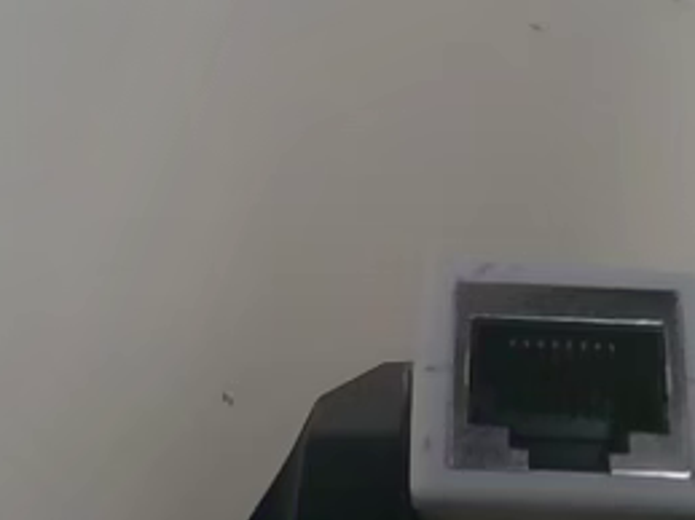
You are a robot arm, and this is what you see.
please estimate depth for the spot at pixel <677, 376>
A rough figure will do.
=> Seen from the camera, the spot at pixel <677, 376> lies at a depth of 7 centimeters.
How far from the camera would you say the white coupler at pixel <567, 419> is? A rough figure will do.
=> The depth of the white coupler at pixel <567, 419> is 7 centimeters.
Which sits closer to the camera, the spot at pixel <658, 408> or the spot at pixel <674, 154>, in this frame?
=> Comparing the spot at pixel <658, 408> with the spot at pixel <674, 154>, the nearer to the camera is the spot at pixel <658, 408>.
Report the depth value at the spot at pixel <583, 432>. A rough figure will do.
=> The range from the camera to the spot at pixel <583, 432> is 7 centimeters.
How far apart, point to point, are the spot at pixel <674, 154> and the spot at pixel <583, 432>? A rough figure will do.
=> The distance from the spot at pixel <674, 154> to the spot at pixel <583, 432> is 6 centimeters.
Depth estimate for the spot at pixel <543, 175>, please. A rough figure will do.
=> In this image, the depth of the spot at pixel <543, 175> is roughly 12 centimeters.
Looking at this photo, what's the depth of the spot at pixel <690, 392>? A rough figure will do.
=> In camera coordinates, the spot at pixel <690, 392> has a depth of 7 centimeters.
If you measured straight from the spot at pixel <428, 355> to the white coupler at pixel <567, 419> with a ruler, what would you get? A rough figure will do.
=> The 3D distance between the spot at pixel <428, 355> and the white coupler at pixel <567, 419> comes to 1 centimeter.
